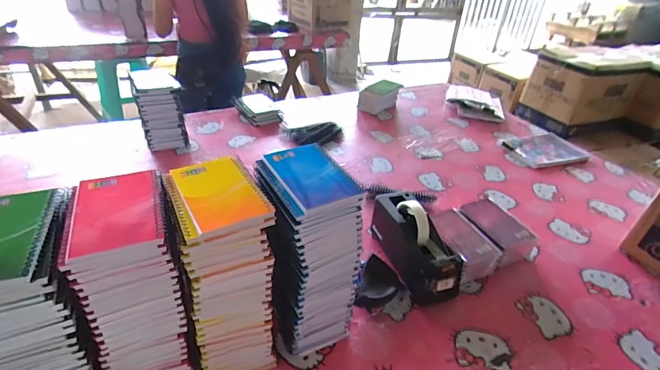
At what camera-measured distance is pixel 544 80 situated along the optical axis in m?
1.957

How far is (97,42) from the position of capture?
5.949ft

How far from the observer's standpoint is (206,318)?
43.6cm

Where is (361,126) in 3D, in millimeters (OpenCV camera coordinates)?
(100, -187, 1197)

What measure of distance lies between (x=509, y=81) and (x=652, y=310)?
1.850 meters

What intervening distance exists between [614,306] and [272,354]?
1.950 feet

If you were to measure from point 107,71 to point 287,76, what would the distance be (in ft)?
3.806

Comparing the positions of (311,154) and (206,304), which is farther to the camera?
(311,154)

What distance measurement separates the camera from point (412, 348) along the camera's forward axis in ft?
1.849

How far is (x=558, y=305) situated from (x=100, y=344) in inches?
27.06

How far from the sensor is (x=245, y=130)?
3.602ft

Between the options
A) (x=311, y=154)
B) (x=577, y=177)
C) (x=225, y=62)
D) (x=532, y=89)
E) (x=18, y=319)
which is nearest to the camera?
(x=18, y=319)

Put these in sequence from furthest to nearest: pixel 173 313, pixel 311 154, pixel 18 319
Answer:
pixel 311 154
pixel 173 313
pixel 18 319

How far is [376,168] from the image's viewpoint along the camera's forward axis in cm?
97.4

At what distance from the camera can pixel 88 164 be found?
0.935 meters

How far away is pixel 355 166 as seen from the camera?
38.35 inches

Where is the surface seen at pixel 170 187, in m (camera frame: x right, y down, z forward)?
(-0.188, 0.002, 0.440)

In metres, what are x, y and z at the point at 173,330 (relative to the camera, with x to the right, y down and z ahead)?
(-0.181, 0.169, 0.434)

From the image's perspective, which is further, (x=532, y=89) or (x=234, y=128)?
(x=532, y=89)

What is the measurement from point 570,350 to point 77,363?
67.7 cm

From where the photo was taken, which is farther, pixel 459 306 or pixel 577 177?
pixel 577 177

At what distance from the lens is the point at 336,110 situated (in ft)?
4.220

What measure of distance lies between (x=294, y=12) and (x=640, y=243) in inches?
77.90
